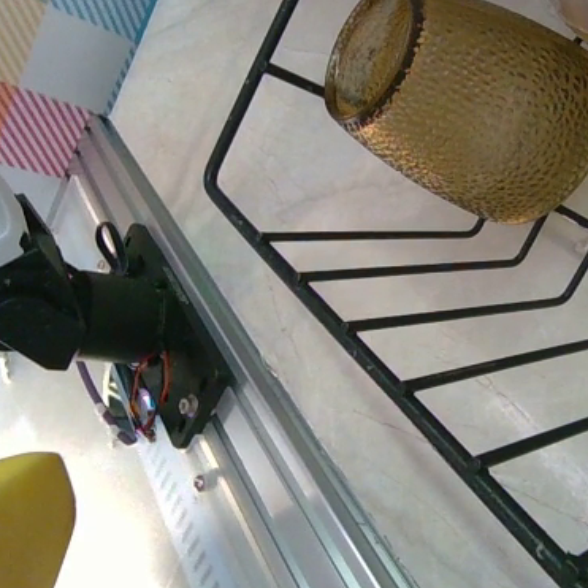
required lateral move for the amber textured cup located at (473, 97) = Right.
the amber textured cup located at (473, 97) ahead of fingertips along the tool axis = 12 centimetres.
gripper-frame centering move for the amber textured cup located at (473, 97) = Right by 3 centimetres, up by 3 centimetres.
